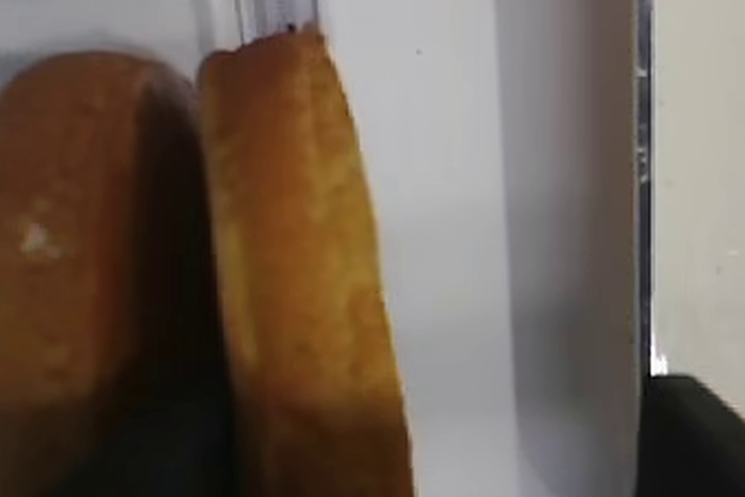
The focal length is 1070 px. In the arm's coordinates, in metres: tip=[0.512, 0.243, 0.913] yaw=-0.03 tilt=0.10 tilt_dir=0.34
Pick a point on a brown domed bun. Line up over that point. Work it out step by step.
Brown domed bun: at (327, 452)
Going straight down, the gripper lands at: (388, 183)
Offset right in the image ≈ -0.013 m
Offset up in the image ≈ 0.004 m
Image right, in the arm's axes = (cos(yaw), sin(yaw)) = (cos(-0.03), sin(-0.03)) = (1.000, -0.030)
Image up, in the arm's axes = (-sin(yaw), cos(yaw)) = (0.030, 1.000)
Move = offset right · image right + offset up · image up = -0.013 · (1.000, -0.030) + 0.004 · (0.030, 1.000) = (-0.013, 0.004) m
Target = tip + move = (0.512, 0.243) + (-0.013, 0.004) = (0.499, 0.247) m
Length of the move = √((-0.013)² + 0.004²) = 0.014 m
Lined up before moving (within 0.02 m)? 0.014 < 0.02, so yes
